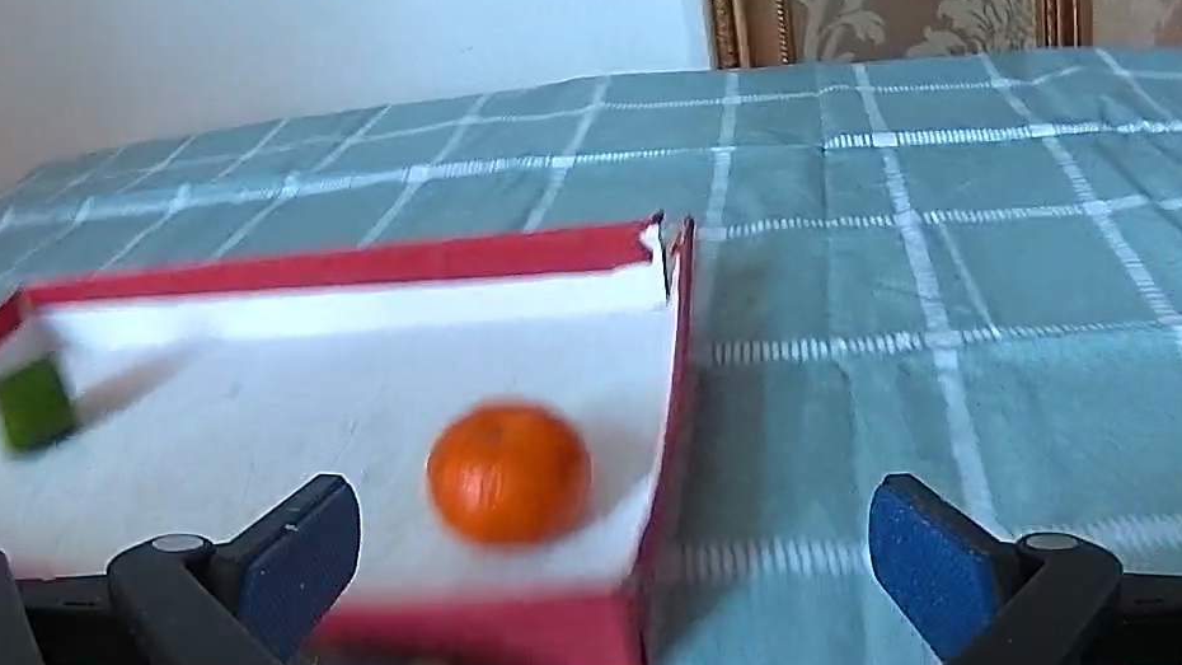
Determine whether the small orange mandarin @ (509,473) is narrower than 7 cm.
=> yes
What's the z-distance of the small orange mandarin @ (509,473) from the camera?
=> 23.7 cm
